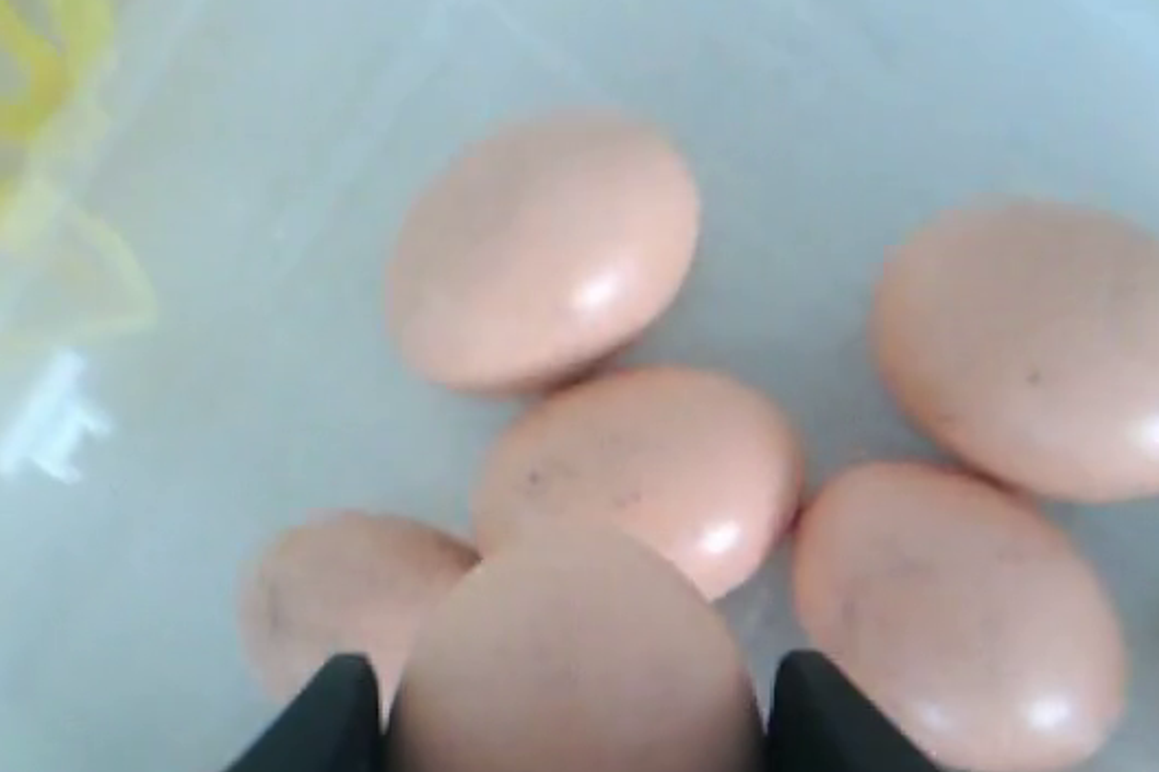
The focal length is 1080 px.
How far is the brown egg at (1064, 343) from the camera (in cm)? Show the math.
Physical size ≈ 4.7 cm
Opposite edges: (1035, 491), (1091, 210)
Size in the image = √((1091 − 1035)² + (491 − 210)²) = 287 px
Distance = focal length × physical size / size in the image = 1080 × 4.7 / 287 = 17.7 cm
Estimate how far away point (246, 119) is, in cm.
23.6
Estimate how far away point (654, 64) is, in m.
0.21
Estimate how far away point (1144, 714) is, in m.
0.20
